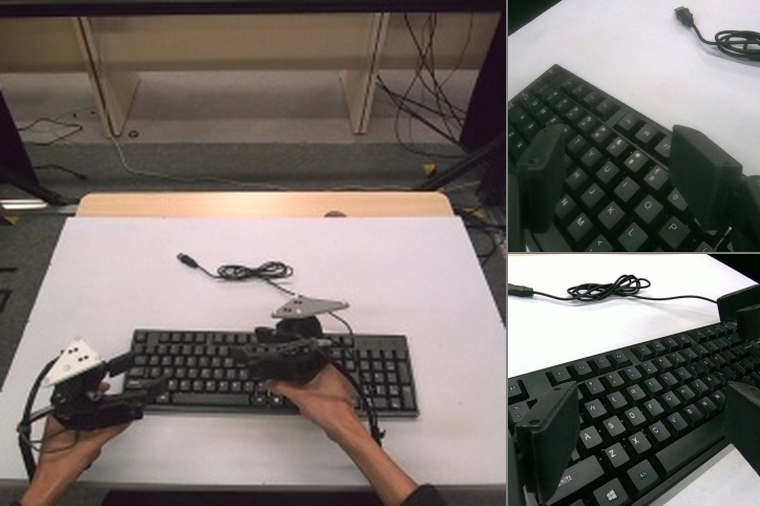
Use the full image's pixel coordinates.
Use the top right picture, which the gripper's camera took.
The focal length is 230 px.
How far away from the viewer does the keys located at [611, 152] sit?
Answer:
17 cm
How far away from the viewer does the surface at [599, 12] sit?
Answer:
36 cm
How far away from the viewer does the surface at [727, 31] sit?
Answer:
25 cm
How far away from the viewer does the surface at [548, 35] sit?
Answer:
35 cm
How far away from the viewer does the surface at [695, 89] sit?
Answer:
23 cm
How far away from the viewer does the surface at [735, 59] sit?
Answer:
24 cm
